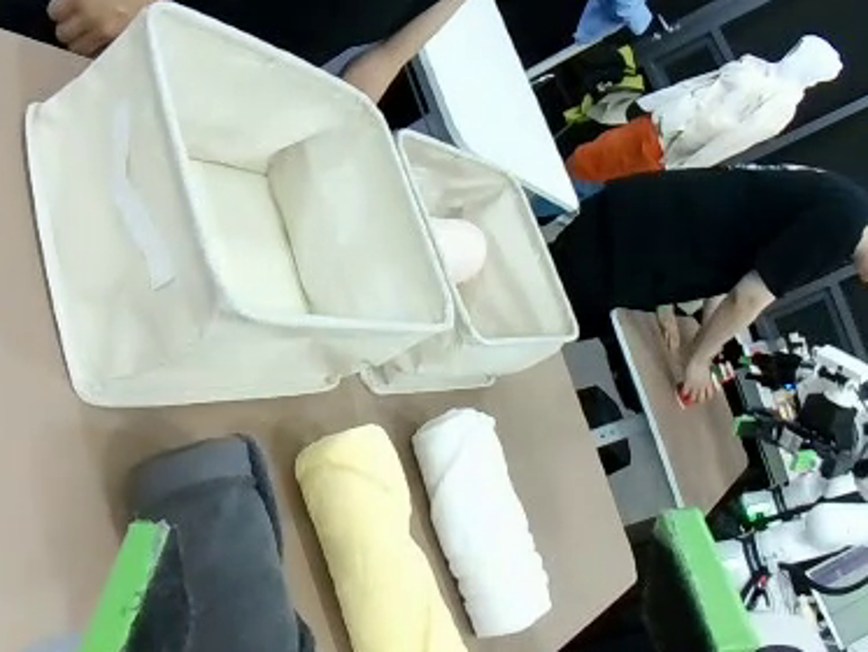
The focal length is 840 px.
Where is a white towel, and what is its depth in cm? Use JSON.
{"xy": [482, 525], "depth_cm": 73.6}
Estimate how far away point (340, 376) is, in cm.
68.0
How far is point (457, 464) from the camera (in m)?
0.745
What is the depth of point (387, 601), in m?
0.575
